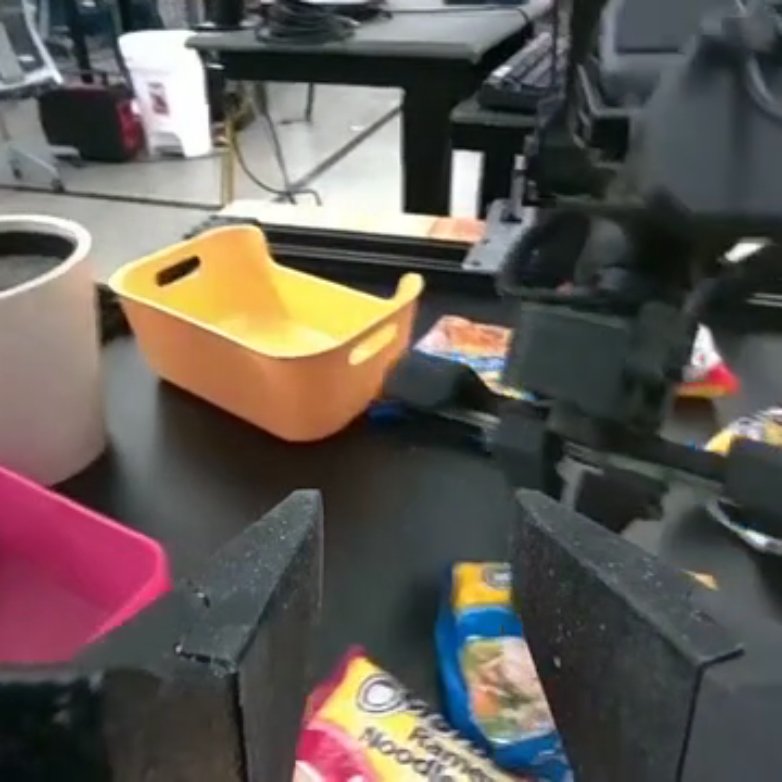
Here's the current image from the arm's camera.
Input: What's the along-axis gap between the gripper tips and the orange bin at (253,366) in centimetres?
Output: 31.8 centimeters.
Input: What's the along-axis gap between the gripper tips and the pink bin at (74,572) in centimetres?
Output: 21.1 centimeters.
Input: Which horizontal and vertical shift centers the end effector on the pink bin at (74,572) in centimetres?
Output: 15.4 centimeters to the left / 15.2 centimeters down.
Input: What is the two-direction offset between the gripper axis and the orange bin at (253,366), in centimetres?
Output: 7.3 centimeters to the left / 7.4 centimeters down.
